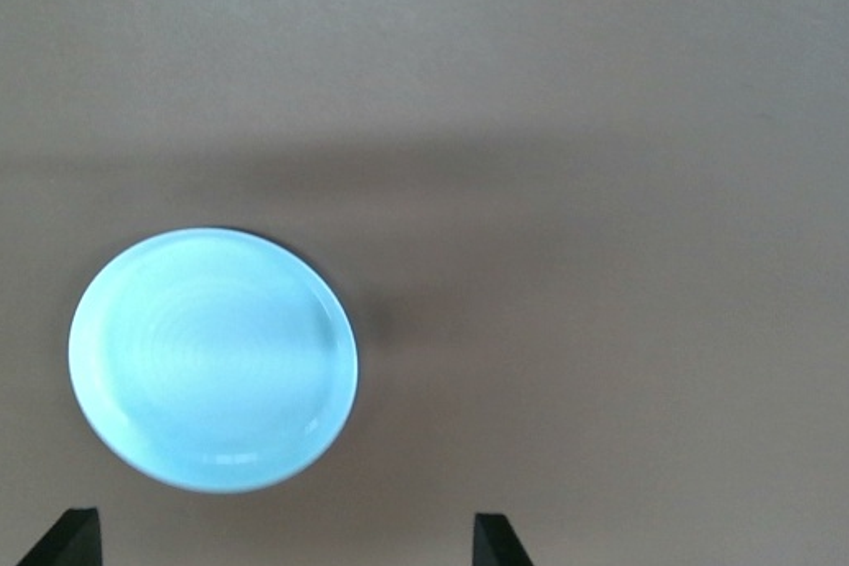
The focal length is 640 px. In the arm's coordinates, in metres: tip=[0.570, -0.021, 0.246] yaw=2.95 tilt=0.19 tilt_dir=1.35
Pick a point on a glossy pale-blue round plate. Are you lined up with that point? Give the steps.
Glossy pale-blue round plate: at (212, 345)
Spot straight below the gripper: (315, 275)
Offset right in the image ≈ -0.069 m
Offset up in the image ≈ -0.048 m
Image right, in the arm's axes = (cos(yaw), sin(yaw)) = (cos(2.95), sin(2.95)) = (-0.982, 0.190)
Image up, in the arm's axes = (-sin(yaw), cos(yaw)) = (-0.190, -0.982)
Move = offset right × image right + offset up × image up = -0.069 × (-0.982, 0.190) + (-0.048) × (-0.190, -0.982) = (0.077, 0.034) m
New position = tip + move = (0.570, -0.021) + (0.077, 0.034) = (0.647, 0.013) m
Length of the move = √(0.077² + 0.034²) = 0.084 m
Lined up (within 0.02 m)? 0.084 ≥ 0.02, so no
